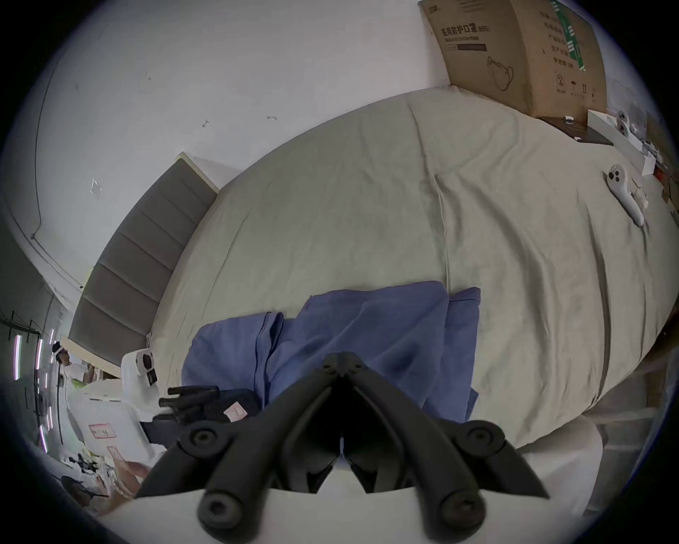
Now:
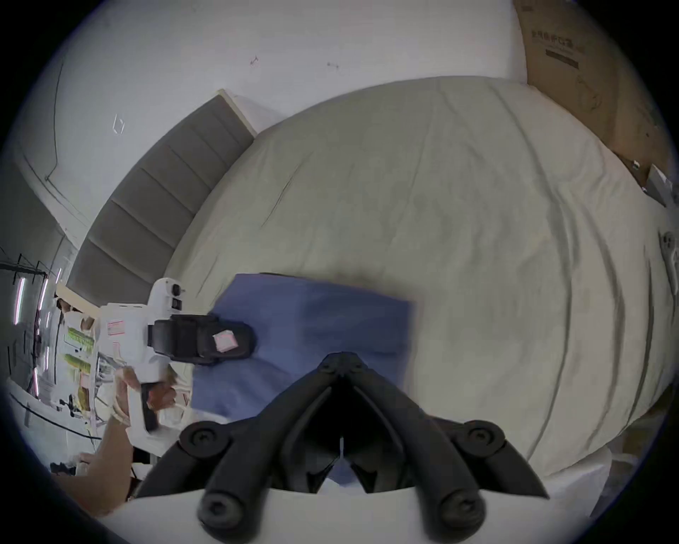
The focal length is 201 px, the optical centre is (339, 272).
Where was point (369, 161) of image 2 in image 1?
[288, 208]
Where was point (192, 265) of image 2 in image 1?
[173, 315]
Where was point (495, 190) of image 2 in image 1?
[377, 206]
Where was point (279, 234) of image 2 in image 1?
[228, 281]
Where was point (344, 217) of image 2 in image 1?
[266, 259]
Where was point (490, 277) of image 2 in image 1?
[361, 282]
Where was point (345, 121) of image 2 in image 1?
[280, 172]
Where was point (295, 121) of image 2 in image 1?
[247, 175]
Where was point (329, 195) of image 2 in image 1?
[259, 244]
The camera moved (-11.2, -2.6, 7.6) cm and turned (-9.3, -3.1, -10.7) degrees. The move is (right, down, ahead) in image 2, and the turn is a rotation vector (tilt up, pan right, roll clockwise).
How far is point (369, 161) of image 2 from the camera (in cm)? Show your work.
Same point in image 1: (288, 208)
Lens distortion: too large to triangulate
Depth by eye ≈ 32.9 cm
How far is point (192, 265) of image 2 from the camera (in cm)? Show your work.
Same point in image 1: (173, 315)
Lens distortion: too large to triangulate
Depth by eye ≈ 44.0 cm
